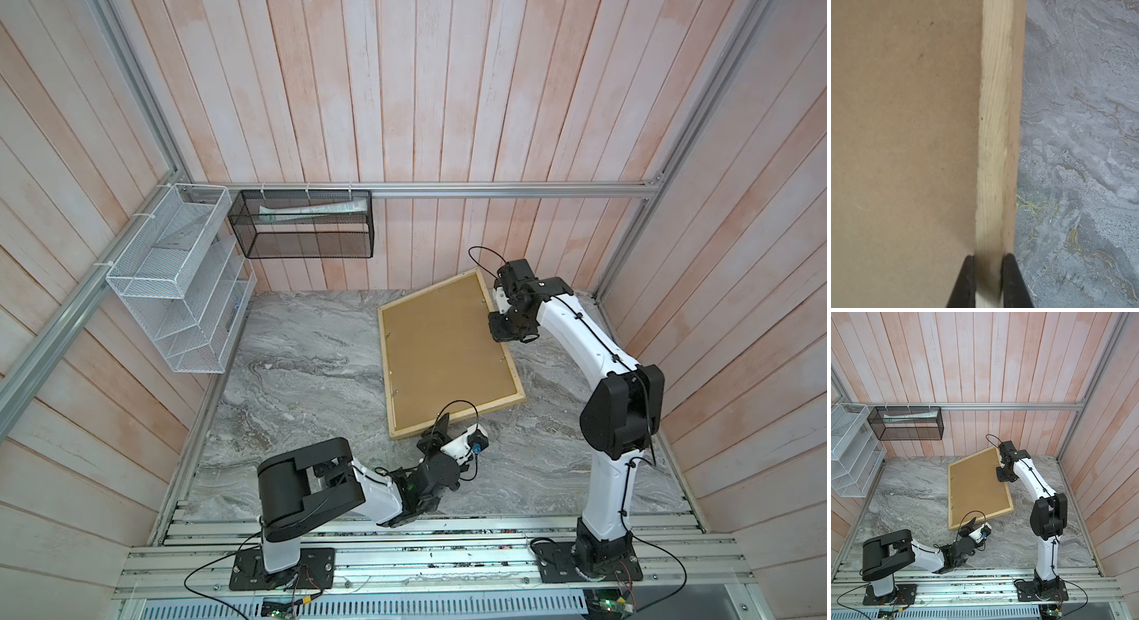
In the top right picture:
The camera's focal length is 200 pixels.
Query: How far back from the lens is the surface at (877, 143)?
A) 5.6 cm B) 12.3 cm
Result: B) 12.3 cm
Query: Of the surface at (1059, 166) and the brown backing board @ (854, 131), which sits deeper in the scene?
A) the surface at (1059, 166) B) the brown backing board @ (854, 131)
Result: A) the surface at (1059, 166)
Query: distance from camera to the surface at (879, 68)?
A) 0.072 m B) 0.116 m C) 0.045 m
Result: B) 0.116 m
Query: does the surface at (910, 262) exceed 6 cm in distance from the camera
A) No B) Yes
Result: B) Yes
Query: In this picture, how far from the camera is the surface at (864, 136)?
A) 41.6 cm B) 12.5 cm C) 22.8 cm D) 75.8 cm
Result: B) 12.5 cm
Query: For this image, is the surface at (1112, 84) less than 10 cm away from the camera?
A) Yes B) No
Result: B) No
